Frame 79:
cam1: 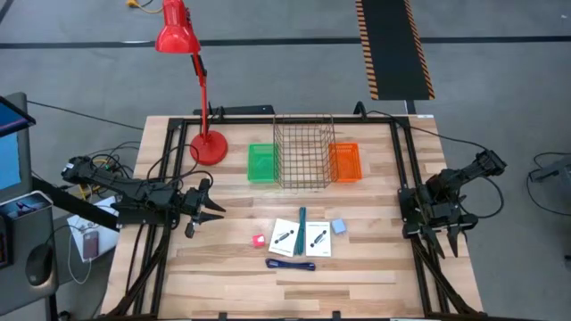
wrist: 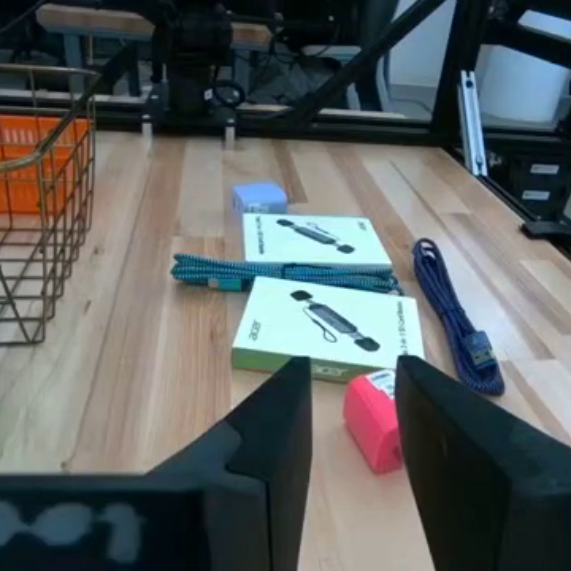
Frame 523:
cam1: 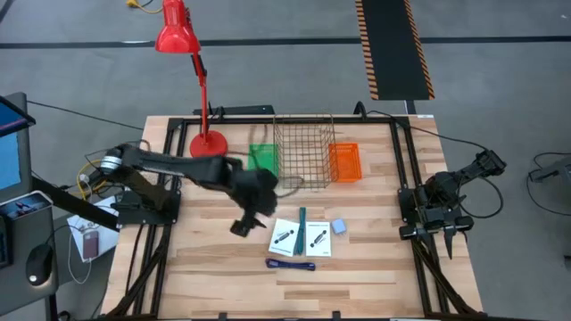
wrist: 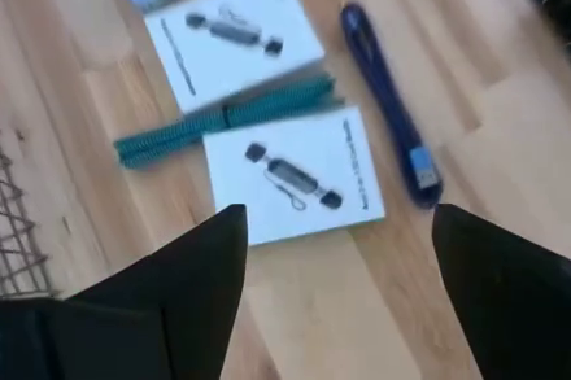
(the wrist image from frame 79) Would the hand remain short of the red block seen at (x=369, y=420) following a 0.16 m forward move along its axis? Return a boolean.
False
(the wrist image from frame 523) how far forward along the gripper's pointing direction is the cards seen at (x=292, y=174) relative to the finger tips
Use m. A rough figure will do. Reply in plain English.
The along-axis distance from the fingertips to the cards seen at (x=292, y=174) works out to 0.18 m.
